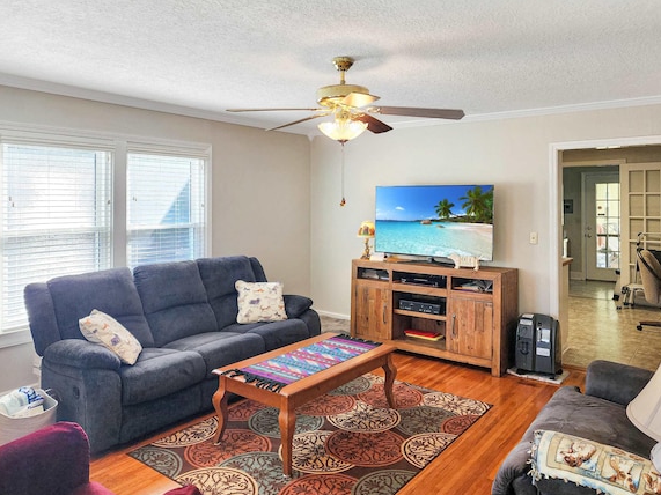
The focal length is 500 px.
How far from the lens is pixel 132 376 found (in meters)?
3.22

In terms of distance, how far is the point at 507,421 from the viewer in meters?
3.60

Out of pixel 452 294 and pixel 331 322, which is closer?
pixel 452 294

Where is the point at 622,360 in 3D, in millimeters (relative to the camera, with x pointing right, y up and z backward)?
(2925, -1131, -5001)

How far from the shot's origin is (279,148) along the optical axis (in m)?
6.10

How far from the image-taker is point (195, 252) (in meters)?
5.24

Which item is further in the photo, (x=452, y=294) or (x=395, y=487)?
(x=452, y=294)

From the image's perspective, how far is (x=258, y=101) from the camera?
14.6 ft

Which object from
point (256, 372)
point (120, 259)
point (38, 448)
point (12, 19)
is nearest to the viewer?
point (38, 448)

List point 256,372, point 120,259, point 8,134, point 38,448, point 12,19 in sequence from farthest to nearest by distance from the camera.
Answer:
point 120,259, point 8,134, point 256,372, point 12,19, point 38,448

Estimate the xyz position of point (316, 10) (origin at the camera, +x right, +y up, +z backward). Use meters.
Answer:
(-0.07, 1.12, -2.37)

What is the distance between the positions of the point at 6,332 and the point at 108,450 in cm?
138

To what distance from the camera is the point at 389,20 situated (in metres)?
2.49

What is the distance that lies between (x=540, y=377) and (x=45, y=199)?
4.46 m

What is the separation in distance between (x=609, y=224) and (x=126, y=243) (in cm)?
873

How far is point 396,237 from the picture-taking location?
17.9 feet

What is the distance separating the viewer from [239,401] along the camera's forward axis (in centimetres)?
391

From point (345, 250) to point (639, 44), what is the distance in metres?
3.99

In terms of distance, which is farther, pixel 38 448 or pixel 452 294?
pixel 452 294

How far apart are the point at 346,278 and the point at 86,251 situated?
10.2 feet

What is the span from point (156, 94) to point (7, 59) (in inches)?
47.3

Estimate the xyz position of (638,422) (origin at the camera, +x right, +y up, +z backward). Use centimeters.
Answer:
(82, -47, -134)

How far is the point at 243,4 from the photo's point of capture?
2310mm
